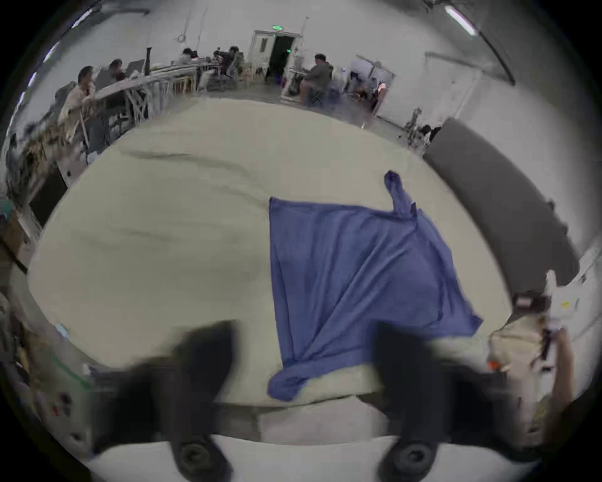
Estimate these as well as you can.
the spot at pixel [299, 92] camera range (m) = 3.164
camera-to-spot at pixel [284, 104] distance (m) = 2.994
the spot at pixel [294, 151] ↔ the shirt at [354, 270] distance (m) = 0.468
depth at the shirt at [354, 270] (m) = 0.347
less depth (the spot at pixel [187, 298] vs the spot at pixel [294, 151]) = spot at pixel [187, 298]
